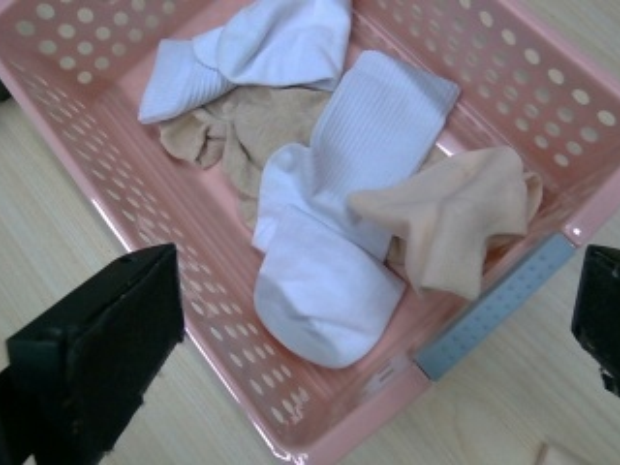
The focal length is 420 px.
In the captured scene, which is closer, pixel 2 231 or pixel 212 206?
pixel 212 206

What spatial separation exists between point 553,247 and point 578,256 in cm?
9.5

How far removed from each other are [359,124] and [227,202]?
99 millimetres

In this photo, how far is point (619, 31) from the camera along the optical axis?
0.846 feet

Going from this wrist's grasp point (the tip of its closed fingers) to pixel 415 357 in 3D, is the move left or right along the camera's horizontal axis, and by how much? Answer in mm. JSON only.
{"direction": "right", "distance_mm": 26}

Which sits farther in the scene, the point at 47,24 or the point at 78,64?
the point at 78,64

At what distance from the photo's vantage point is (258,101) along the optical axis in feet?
0.912

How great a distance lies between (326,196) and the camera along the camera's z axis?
0.795ft

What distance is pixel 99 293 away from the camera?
7.0cm

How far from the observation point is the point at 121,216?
0.677 ft

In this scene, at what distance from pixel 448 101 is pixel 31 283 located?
302mm

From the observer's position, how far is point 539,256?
0.161 metres

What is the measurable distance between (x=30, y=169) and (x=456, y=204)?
300 mm

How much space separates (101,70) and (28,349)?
296 mm

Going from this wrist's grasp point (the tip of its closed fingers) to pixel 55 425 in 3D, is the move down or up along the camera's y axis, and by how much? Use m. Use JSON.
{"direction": "down", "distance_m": 0.020}

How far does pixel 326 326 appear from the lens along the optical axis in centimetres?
24.5

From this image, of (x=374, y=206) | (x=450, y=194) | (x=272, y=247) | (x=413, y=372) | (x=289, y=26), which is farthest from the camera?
(x=289, y=26)

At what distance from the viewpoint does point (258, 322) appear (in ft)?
0.828

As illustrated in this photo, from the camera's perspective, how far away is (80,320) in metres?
0.062

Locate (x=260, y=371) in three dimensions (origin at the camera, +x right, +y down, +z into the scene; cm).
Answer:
(-2.3, 6.6, 20.4)

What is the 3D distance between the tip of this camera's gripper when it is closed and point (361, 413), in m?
0.082

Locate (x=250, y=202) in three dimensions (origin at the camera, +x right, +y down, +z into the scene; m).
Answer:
(-0.036, -0.019, 0.266)

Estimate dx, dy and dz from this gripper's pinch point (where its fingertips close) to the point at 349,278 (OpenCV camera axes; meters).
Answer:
(0.007, 0.020, 0.131)

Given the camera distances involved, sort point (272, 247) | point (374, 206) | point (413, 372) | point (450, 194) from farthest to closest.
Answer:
point (272, 247)
point (374, 206)
point (450, 194)
point (413, 372)

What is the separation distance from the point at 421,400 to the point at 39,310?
25.4 centimetres

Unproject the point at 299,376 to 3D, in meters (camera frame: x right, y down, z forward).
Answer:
(-0.005, 0.081, 0.238)

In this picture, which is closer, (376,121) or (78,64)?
(376,121)
